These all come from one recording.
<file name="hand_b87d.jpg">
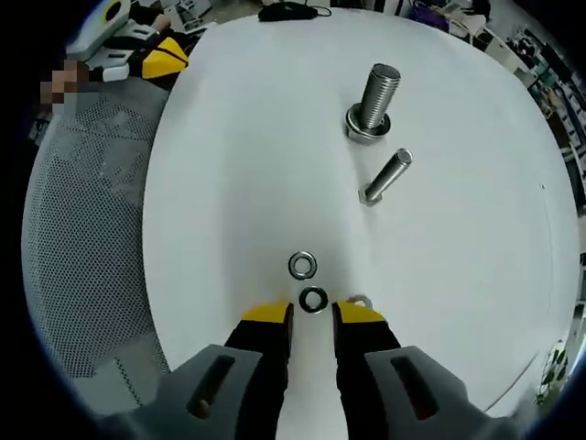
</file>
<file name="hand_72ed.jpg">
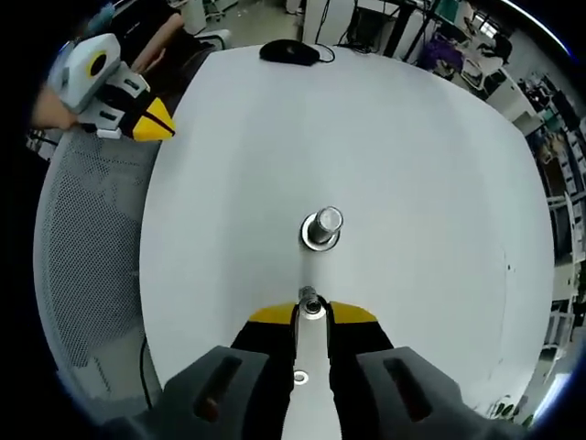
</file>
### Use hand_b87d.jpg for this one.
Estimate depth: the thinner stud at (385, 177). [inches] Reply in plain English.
About 3.8 inches.

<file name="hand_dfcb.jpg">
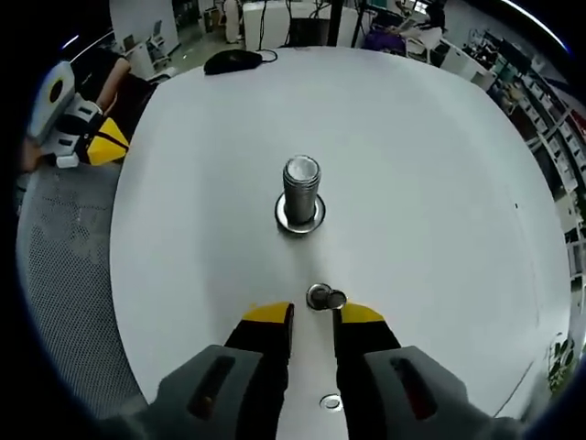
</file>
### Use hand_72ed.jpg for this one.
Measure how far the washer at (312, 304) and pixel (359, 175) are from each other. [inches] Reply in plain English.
Approximately 5.9 inches.

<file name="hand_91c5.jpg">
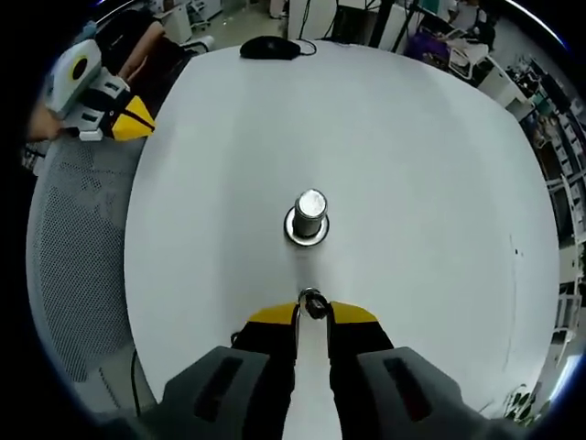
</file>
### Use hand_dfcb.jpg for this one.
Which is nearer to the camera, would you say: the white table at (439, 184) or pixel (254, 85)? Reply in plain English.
It's the white table at (439, 184).

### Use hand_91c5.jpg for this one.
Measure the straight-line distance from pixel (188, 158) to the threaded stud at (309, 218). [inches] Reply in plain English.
It's about 6.8 inches.

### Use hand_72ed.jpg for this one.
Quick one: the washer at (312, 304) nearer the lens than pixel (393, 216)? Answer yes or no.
yes

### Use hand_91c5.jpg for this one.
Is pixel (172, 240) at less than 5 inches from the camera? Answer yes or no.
no

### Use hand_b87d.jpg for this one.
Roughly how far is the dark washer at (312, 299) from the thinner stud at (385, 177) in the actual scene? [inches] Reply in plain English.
About 3.5 inches, straight-line.

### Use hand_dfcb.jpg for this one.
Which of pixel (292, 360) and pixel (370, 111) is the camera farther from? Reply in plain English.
My answer is pixel (370, 111).

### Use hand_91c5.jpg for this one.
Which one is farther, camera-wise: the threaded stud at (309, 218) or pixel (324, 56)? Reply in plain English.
Farther: pixel (324, 56)

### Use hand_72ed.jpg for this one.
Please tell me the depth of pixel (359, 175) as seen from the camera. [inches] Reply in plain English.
Maybe 8.3 inches.

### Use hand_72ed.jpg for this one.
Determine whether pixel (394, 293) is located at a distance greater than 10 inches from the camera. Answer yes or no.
no

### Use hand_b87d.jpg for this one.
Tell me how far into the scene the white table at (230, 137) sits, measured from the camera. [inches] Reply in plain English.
About 6.0 inches.

